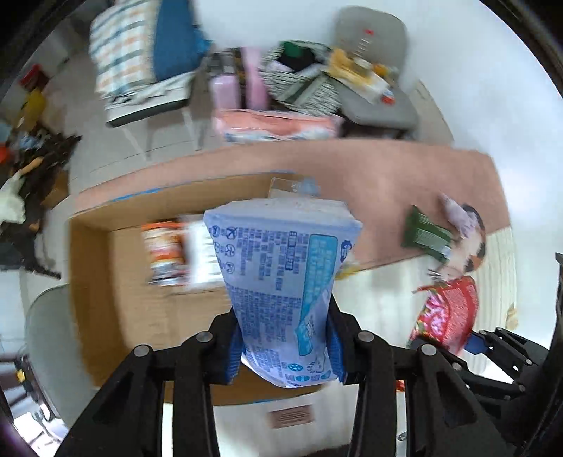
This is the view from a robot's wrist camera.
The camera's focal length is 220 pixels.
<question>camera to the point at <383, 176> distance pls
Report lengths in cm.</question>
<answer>37.5 cm</answer>
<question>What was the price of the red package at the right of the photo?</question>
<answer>The photo cannot tell.</answer>
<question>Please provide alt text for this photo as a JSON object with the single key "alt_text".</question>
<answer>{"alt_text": "A black gripper holds a white and blue package above an open box on a table, with a second gripper and a red package at the right."}</answer>
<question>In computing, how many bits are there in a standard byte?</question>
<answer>Eight bits</answer>
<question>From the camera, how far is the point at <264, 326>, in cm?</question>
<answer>8.9 cm</answer>
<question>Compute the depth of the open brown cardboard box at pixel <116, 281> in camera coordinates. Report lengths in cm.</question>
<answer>29.3 cm</answer>
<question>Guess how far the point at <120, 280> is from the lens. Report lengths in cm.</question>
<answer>29.5 cm</answer>
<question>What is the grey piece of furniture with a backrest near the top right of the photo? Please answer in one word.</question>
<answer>Chair</answer>
